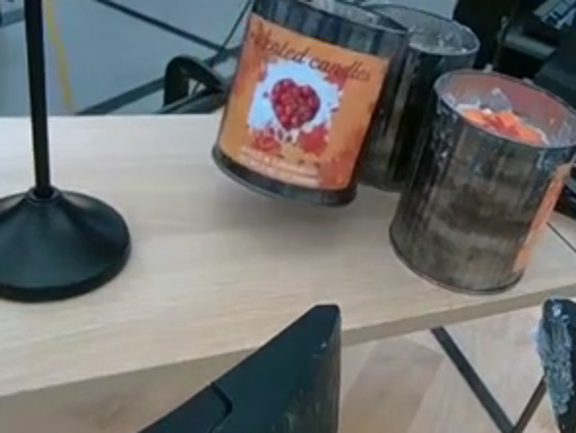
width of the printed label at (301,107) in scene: 7 cm
